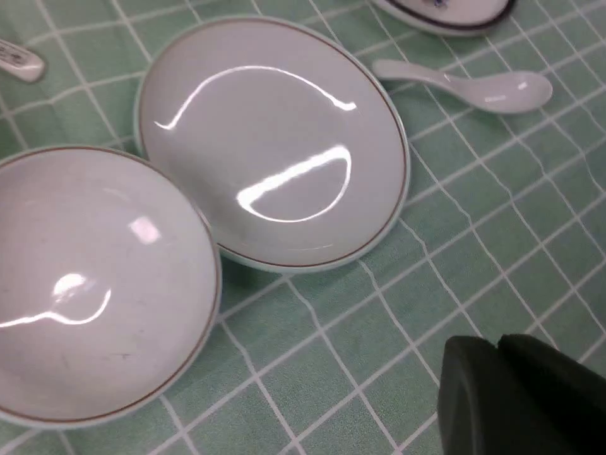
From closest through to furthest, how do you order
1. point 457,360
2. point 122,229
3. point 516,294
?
point 457,360, point 122,229, point 516,294

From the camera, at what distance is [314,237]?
342 mm

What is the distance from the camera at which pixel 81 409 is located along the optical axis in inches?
9.94

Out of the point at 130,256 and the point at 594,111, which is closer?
the point at 130,256

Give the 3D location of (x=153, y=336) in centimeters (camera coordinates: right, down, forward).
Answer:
(-7.6, 5.5, 28.4)

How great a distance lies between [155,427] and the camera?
0.28 meters

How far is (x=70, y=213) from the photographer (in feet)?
0.94

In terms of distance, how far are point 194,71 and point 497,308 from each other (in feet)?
0.82

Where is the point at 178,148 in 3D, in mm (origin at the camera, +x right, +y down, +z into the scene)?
(-73, -46, 329)

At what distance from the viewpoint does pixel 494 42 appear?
514mm

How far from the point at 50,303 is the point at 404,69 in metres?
0.30

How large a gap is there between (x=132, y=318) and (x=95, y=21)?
0.650ft

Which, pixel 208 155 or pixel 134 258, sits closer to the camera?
pixel 134 258

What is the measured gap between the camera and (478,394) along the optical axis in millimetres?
96

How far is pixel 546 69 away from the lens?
1.728 feet

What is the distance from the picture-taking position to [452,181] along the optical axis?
424 mm

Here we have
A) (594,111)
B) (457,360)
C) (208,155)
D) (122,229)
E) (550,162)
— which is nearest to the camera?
(457,360)

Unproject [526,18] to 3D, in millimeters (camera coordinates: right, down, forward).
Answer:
(207, -194, 549)

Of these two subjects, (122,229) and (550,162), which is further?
(550,162)

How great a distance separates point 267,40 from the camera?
39.0cm

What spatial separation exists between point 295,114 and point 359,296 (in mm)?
129

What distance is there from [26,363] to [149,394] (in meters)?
0.06

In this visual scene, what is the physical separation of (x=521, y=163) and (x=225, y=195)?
25.4 centimetres
